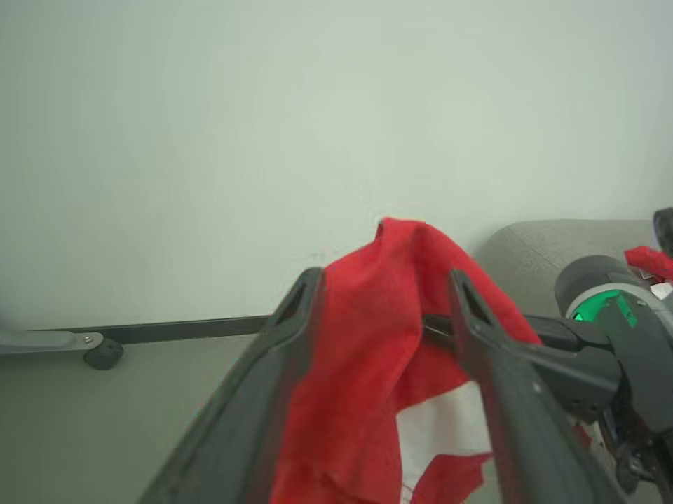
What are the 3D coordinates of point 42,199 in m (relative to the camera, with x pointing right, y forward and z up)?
(-0.483, 0.612, 0.086)

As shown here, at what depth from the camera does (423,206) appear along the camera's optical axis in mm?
746

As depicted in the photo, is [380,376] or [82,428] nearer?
[380,376]

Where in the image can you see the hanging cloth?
(366, 337)

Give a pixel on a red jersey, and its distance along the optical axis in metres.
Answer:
[668, 269], 0.455 metres

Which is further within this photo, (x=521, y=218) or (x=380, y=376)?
(x=521, y=218)

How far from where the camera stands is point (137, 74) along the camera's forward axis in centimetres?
55.0

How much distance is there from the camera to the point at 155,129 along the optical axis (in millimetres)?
591

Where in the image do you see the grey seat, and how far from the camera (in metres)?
[542,244], 0.641 metres

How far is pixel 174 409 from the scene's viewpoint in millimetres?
651

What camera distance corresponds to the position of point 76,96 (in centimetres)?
55.0

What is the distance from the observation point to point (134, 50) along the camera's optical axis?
21.02 inches

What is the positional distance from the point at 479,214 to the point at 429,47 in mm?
377

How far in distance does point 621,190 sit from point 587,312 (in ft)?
3.05

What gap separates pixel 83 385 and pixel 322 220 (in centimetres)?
55.5

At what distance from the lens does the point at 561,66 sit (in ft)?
2.07

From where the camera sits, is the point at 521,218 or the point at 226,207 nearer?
the point at 226,207

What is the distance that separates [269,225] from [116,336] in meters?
0.41

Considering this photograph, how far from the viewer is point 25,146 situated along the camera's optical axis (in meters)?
0.57

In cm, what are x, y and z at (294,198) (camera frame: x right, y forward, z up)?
(-7.7, 68.9, 10.3)
